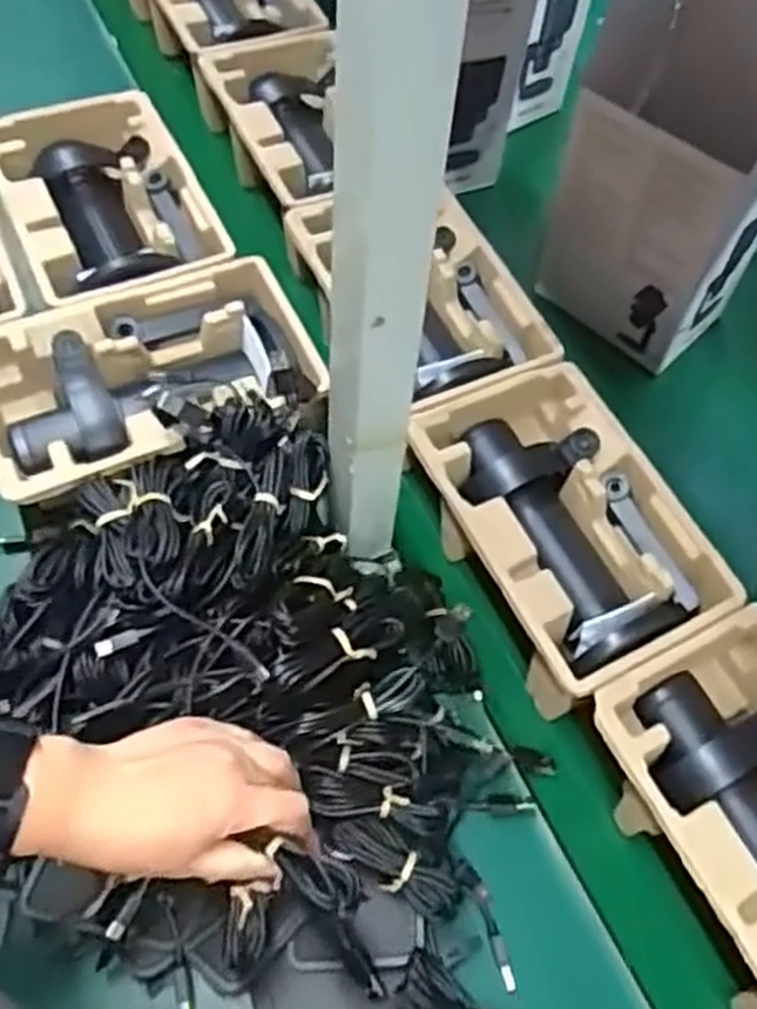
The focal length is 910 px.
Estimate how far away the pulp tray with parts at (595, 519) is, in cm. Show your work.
Edge pixels: (478, 383), (648, 658)
Real size ≈ 23.2 cm
Size in the image = √((648 − 478)² + (658 − 383)²) = 323 px
Depth = focal length × real size / size in the image = 910 × 23.2 / 323 = 65.4 cm
